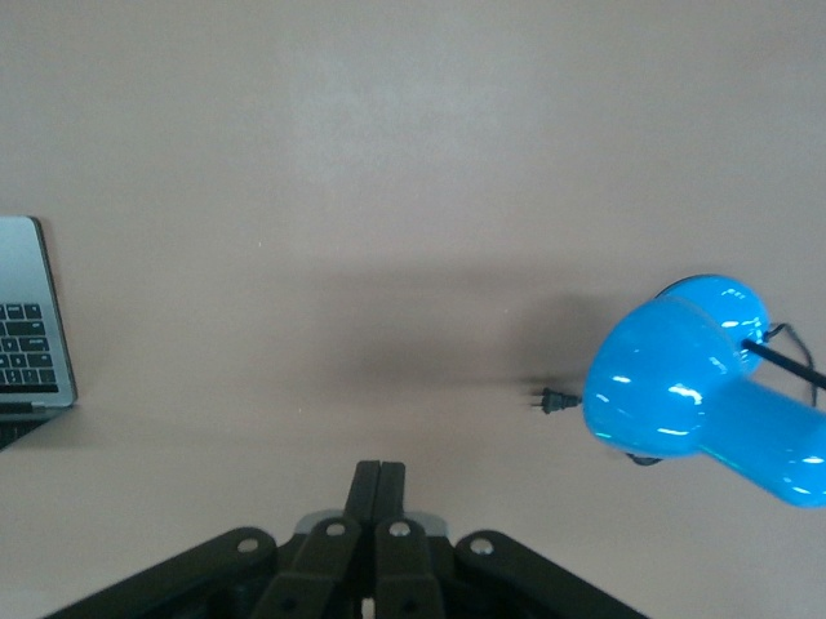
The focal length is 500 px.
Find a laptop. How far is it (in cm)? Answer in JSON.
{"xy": [35, 368], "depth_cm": 54.7}
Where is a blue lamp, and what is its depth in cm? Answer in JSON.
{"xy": [673, 392], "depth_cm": 30.4}
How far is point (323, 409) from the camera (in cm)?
56.9
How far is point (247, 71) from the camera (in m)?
0.48
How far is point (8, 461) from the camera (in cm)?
58.6
